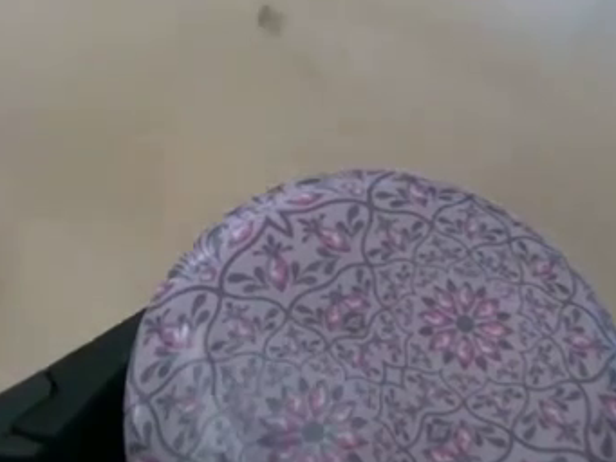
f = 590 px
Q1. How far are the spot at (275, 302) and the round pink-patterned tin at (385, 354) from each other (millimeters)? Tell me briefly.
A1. The spot at (275, 302) and the round pink-patterned tin at (385, 354) are 13mm apart.

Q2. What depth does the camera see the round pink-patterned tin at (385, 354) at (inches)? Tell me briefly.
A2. The estimated depth of the round pink-patterned tin at (385, 354) from the camera is 2.5in.

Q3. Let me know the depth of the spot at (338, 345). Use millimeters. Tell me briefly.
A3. The spot at (338, 345) lies at roughly 64mm from the camera.

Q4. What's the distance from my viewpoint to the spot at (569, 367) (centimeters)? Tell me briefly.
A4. From where the picture was taken, the spot at (569, 367) is about 6.3cm away.

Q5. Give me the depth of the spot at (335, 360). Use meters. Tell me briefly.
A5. From the viewpoint of this photo, the spot at (335, 360) is 0.063m away.

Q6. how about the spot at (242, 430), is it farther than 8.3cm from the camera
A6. nope

